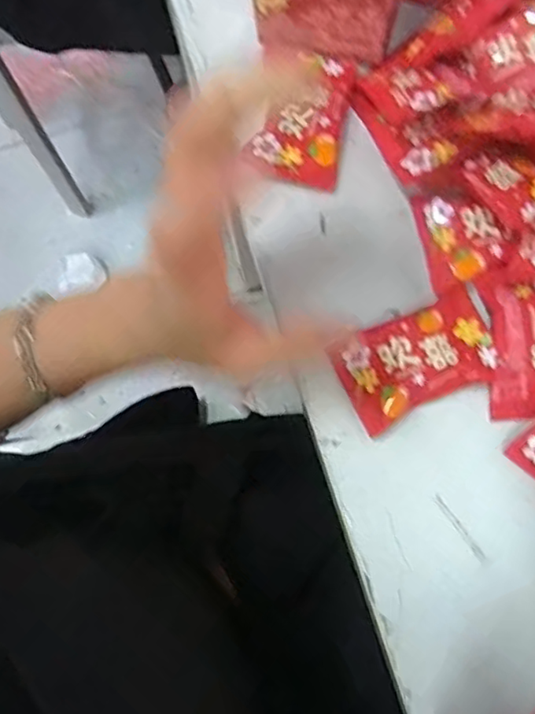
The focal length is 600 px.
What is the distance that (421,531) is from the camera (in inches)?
11.95

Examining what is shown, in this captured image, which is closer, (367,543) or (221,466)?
(367,543)

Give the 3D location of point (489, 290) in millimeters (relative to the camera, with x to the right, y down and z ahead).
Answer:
(116, -34, 313)

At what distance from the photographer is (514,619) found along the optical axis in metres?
0.292

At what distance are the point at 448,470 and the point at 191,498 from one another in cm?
19.7

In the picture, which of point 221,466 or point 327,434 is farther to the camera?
point 221,466

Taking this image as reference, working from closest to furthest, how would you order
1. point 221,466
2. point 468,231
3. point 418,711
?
point 418,711, point 468,231, point 221,466

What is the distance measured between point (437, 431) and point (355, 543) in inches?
2.81

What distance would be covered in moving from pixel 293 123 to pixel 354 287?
99 mm

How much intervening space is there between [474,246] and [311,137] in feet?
0.356

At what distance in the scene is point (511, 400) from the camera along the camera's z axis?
31.0 centimetres

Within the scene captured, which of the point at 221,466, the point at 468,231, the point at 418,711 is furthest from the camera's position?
the point at 221,466

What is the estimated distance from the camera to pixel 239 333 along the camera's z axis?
0.248 m

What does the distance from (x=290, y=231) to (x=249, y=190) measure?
0.107ft

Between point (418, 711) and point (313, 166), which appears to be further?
point (313, 166)

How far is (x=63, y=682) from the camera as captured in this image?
0.348 metres

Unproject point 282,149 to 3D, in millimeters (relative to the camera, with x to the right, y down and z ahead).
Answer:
(9, -116, 336)

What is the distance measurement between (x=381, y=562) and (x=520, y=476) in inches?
3.29

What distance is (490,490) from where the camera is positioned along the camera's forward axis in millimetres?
306

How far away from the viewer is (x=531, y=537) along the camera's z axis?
30.0 centimetres

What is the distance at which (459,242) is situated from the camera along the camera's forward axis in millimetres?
318

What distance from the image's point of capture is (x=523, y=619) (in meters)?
0.292

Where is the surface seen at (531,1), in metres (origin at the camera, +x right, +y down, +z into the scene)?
(0.138, -0.186, 0.314)
